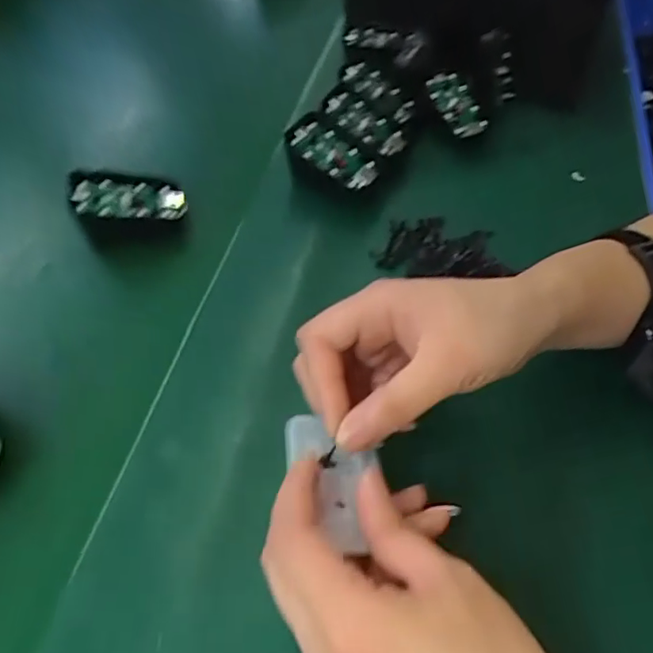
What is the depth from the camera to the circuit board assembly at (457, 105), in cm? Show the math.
Opposite edges: (438, 72), (473, 136)
True span across the view ≈ 6.1 cm
Span in pixels = sqrt((473 - 438)^2 + (136 - 72)^2) = 73 px
Focal length ≈ 570 px
Depth = focal length * true span / span in pixels = 570 * 6.1 / 73 = 47.6 cm
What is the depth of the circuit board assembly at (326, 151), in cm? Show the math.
Opposite edges: (290, 126), (365, 188)
True span across the view ≈ 7.2 cm
Span in pixels = sqrt((365 - 290)^2 + (188 - 126)^2) = 97 px
Depth = focal length * true span / span in pixels = 570 * 7.2 / 97 = 42.3 cm
